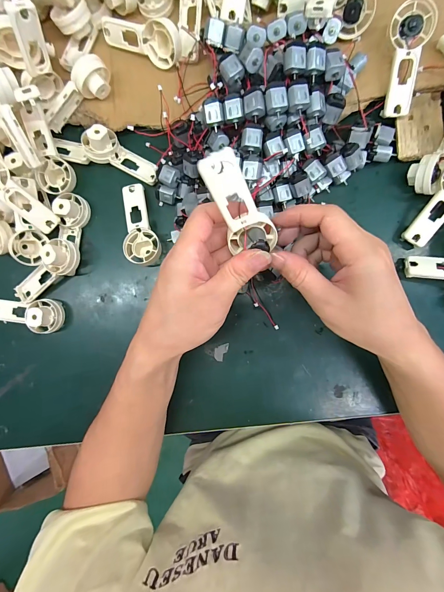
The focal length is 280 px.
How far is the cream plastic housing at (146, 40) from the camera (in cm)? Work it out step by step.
Opposite edges: (105, 41), (181, 42)
Real size ≈ 8.2 cm
Apparent size = sqrt((181 - 105)^2 + (42 - 41)^2) = 76 px
Distance = focal length * real size / apparent size = 280 * 8.2 / 76 = 30.2 cm
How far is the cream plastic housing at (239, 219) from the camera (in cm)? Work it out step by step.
Opposite edges: (226, 147), (266, 251)
Real size ≈ 8.2 cm
Apparent size = sqrt((266 - 226)^2 + (251 - 147)^2) = 111 px
Distance = focal length * real size / apparent size = 280 * 8.2 / 111 = 20.7 cm
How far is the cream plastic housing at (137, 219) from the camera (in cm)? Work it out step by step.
Opposite edges: (141, 184), (142, 265)
Real size ≈ 9.3 cm
Apparent size = sqrt((142 - 141)^2 + (265 - 184)^2) = 81 px
Distance = focal length * real size / apparent size = 280 * 9.3 / 81 = 32.1 cm
